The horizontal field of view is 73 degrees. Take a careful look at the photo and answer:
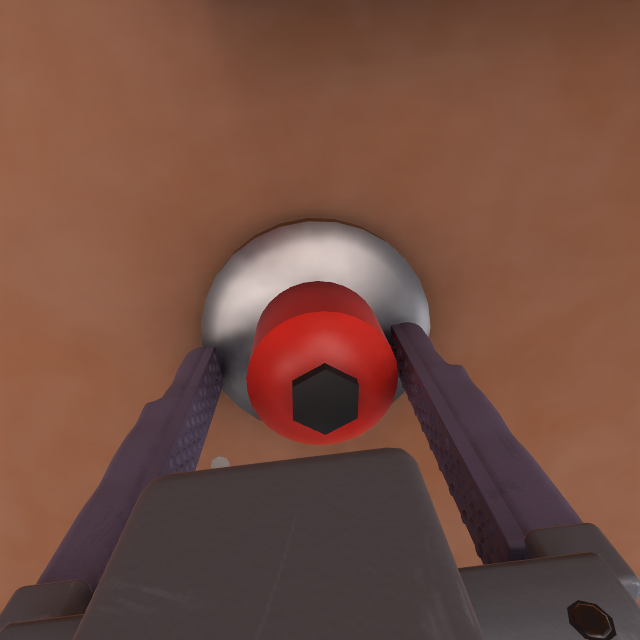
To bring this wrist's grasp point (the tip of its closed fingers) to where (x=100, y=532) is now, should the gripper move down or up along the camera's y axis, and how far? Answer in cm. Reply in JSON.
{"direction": "down", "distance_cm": 2.7}

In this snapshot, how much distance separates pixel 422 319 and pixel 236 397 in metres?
0.081

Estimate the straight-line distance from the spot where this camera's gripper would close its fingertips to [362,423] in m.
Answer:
0.042

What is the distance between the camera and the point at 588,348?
188 mm

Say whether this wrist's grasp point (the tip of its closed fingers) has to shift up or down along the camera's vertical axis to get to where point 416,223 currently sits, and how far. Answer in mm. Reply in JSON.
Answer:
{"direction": "up", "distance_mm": 50}

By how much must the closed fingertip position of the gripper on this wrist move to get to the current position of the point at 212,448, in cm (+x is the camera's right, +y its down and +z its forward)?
(-4.3, 4.5, 2.8)

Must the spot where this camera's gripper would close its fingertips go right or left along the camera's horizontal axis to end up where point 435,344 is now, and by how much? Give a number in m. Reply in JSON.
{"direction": "right", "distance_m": 0.055}

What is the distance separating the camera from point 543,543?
69 millimetres

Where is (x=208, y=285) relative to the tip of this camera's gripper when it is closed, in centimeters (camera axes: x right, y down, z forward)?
(-3.8, -2.7, 0.0)

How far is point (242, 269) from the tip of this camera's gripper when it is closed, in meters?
0.041

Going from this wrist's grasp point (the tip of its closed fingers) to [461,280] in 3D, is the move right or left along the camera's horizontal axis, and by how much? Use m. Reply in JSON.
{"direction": "right", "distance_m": 0.062}

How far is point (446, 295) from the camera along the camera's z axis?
0.175 m

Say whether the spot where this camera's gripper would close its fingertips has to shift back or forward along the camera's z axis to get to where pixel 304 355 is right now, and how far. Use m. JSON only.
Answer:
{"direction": "back", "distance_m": 0.044}

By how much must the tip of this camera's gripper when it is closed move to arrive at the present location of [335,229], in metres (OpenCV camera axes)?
(0.011, -0.046, -0.014)

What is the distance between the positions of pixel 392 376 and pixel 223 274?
2.80 inches

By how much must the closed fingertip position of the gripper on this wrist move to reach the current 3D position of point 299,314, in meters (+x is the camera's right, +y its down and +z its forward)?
(-0.001, -0.015, -0.039)

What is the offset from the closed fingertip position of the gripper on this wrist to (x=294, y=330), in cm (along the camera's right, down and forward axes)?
(-0.2, -1.0, -4.2)

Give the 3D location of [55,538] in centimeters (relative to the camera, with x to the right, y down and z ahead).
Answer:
(-12.8, 10.6, 21.0)

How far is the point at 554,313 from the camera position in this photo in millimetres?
181

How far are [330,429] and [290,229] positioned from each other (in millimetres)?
71
